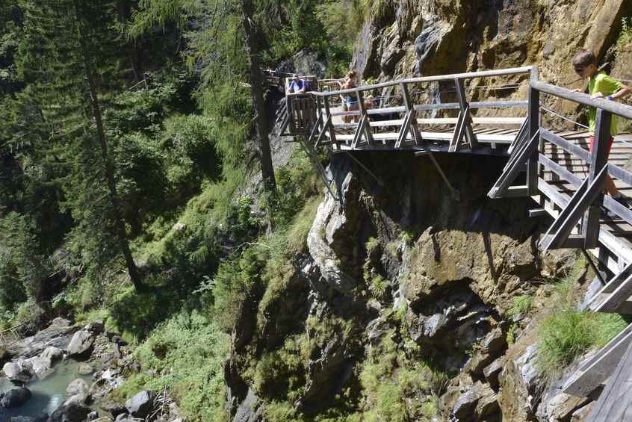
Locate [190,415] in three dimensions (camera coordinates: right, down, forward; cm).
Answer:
(-389, 638, 1583)

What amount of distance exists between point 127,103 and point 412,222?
20.7 metres

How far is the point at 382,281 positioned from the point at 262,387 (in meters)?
4.61

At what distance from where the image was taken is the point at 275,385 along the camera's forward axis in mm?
13441

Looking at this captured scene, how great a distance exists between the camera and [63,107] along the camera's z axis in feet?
71.2

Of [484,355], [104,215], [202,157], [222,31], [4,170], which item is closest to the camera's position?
[484,355]

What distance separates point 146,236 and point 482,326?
820 inches

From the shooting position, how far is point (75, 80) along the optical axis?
2116 centimetres

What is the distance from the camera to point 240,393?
14516mm

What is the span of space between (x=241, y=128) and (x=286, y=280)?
5339 millimetres

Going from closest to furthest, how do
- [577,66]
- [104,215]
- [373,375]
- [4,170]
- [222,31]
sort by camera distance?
[577,66] → [373,375] → [222,31] → [104,215] → [4,170]

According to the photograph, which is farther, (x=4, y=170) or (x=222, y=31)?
(x=4, y=170)

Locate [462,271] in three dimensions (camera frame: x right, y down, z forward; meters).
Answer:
(2.67, 1.10, 9.08)

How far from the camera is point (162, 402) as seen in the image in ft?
55.4

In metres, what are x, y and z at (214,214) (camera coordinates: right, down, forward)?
(-4.38, 0.16, 21.72)

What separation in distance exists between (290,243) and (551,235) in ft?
31.5

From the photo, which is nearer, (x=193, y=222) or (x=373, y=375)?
(x=373, y=375)

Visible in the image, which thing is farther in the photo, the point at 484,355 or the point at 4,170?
the point at 4,170

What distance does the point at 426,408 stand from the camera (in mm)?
9817

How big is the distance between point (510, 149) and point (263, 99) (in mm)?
10218

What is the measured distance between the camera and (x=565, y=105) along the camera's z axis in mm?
8070

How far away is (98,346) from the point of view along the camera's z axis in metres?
21.6

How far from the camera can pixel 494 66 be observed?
985cm
